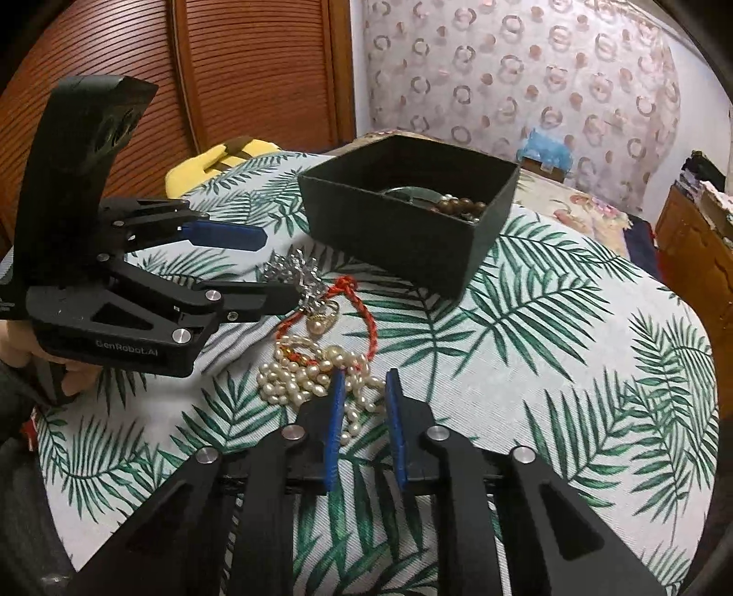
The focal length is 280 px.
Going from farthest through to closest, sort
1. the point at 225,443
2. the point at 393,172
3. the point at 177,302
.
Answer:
the point at 393,172 → the point at 225,443 → the point at 177,302

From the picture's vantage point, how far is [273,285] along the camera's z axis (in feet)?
0.439

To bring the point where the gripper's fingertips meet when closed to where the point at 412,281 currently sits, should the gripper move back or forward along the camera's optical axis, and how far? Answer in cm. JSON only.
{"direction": "forward", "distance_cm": 5.0}

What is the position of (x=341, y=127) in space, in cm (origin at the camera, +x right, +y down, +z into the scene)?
(-11.8, -91.9, 121.2)

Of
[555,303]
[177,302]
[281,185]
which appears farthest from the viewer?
[281,185]

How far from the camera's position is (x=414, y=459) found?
0.235ft

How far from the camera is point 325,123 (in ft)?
3.684

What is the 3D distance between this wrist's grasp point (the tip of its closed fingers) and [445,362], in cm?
4.4

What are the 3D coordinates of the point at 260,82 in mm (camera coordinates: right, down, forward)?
(-389, -840, 739)

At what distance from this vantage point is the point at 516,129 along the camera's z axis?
1425 millimetres

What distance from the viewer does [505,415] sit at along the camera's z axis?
119 mm

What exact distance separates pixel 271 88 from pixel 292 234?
1011 mm

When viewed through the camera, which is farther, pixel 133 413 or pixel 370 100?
pixel 370 100

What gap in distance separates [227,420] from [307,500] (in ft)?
0.193

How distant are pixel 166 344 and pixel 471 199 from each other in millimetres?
247

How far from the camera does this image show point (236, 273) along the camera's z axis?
0.200 metres

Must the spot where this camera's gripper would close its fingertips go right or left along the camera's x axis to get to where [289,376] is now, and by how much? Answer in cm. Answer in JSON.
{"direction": "left", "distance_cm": 3.9}

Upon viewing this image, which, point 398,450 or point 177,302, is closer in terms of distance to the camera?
point 398,450

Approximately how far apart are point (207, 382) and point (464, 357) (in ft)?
0.473

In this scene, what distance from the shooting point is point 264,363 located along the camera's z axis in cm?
14.4

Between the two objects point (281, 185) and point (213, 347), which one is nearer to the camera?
point (213, 347)

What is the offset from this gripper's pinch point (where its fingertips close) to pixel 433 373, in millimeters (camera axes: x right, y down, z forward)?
(33, -4, 9)

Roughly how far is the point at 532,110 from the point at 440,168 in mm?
1876

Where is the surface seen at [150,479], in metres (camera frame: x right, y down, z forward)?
(-0.116, 0.092, 0.098)

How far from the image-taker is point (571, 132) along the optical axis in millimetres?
1194

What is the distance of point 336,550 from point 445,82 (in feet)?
7.340

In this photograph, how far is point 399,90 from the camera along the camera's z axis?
1654 mm
